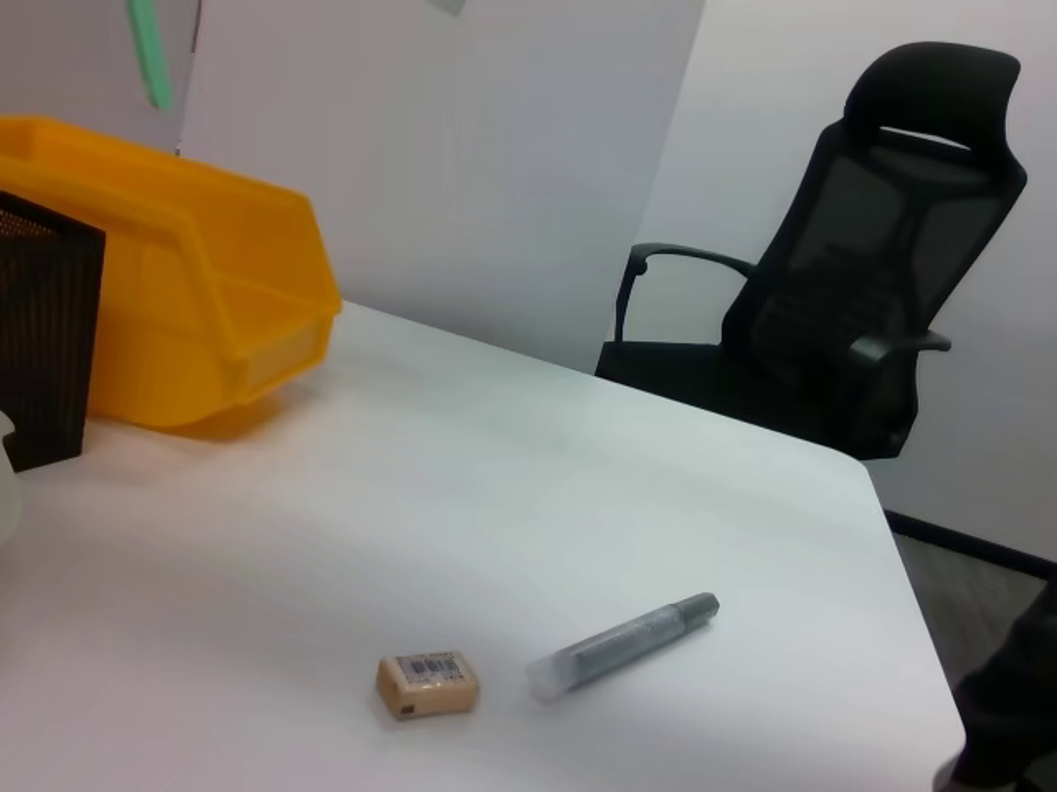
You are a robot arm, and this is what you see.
- real length of the eraser at (431, 683): 35 millimetres
- the eraser at (431, 683)_width: 21 millimetres
- more distant: the black office chair at (843, 297) or the trash can at (199, 314): the black office chair
